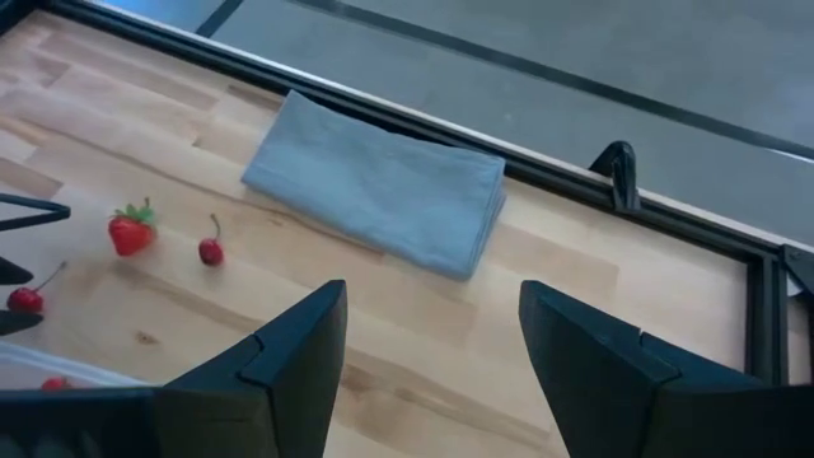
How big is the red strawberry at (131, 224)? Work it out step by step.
Actual size ≈ 3.7 cm
Edge pixels: (126, 210), (141, 249)
Apparent size = √((141 - 126)² + (249 - 210)²) = 42 px
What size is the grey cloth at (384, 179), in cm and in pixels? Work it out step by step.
Actual size ≈ 23.9 cm
Edge pixels: (270, 131), (493, 225)
Apparent size = √((493 - 270)² + (225 - 131)²) = 242 px
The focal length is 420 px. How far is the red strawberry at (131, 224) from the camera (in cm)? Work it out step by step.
Distance from the camera = focal length × actual size / apparent size = 420 × 3.7 / 42 = 37.0 cm
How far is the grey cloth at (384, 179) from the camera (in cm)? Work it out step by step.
Distance from the camera = focal length × actual size / apparent size = 420 × 23.9 / 242 = 41.5 cm
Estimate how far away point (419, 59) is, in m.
1.73
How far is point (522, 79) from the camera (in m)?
1.70
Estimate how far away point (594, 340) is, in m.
0.07
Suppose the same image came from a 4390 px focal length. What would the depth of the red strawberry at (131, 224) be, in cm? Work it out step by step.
Distance from the camera = focal length × actual size / apparent size = 4390 × 3.7 / 42 = 386.7 cm
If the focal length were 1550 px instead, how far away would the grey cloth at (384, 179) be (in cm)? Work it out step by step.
Distance from the camera = focal length × actual size / apparent size = 1550 × 23.9 / 242 = 153.1 cm
